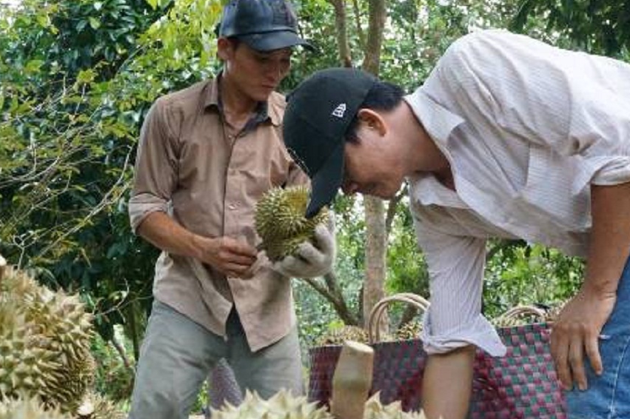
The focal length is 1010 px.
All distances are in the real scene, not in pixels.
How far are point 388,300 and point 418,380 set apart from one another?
1.16 ft

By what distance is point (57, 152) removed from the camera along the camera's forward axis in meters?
5.29

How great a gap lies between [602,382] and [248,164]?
4.96ft

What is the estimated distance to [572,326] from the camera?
6.76 feet

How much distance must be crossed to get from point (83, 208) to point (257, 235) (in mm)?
3563

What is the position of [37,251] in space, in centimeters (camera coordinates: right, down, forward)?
(-169, 25, 606)

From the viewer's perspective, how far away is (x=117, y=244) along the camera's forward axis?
7841 millimetres

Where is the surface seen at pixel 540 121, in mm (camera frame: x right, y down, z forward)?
(427, -166, 1966)

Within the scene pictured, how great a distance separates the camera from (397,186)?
81.0 inches

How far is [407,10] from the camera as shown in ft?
31.2

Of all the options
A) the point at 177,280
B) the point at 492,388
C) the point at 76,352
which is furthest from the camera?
the point at 177,280

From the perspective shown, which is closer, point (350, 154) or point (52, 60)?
point (350, 154)

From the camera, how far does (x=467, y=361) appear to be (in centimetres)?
233

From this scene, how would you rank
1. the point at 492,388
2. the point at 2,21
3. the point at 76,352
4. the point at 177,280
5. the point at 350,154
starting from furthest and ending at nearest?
the point at 2,21, the point at 177,280, the point at 492,388, the point at 350,154, the point at 76,352

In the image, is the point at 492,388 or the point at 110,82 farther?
the point at 110,82

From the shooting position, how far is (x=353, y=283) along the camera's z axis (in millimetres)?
13263

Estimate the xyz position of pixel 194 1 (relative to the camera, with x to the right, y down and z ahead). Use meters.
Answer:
(-0.79, -1.36, 6.61)

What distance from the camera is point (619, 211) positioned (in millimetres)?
1943

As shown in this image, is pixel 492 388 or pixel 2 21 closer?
pixel 492 388

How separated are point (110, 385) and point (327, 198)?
25.0ft

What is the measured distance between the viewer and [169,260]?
3261 mm

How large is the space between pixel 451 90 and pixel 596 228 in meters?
0.39

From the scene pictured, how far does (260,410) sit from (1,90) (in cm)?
416
